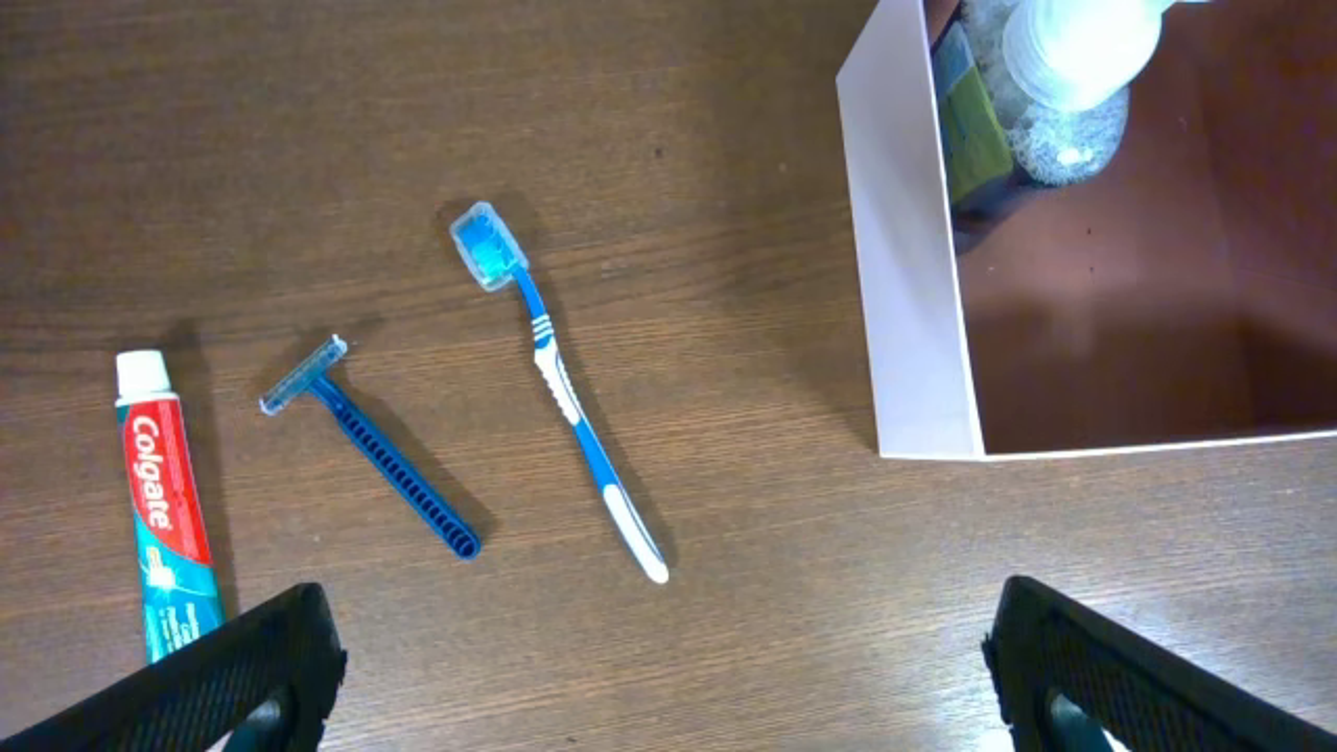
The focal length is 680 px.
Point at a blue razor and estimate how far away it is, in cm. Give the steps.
Location: (308, 379)
Endpoints: (295, 367), (466, 559)
Size in pixels = sqrt((466 - 295)^2 + (559 - 367)^2) = 257 px
Actual size: about 11.3 cm
Depth = focal length * actual size / size in pixels = 680 * 11.3 / 257 = 29.9 cm
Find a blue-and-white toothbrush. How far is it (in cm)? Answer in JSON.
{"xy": [485, 241], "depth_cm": 30.7}
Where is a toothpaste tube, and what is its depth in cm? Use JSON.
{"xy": [182, 606], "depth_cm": 28.1}
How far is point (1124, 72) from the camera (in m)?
0.212
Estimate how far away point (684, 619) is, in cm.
30.5
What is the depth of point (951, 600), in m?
0.313
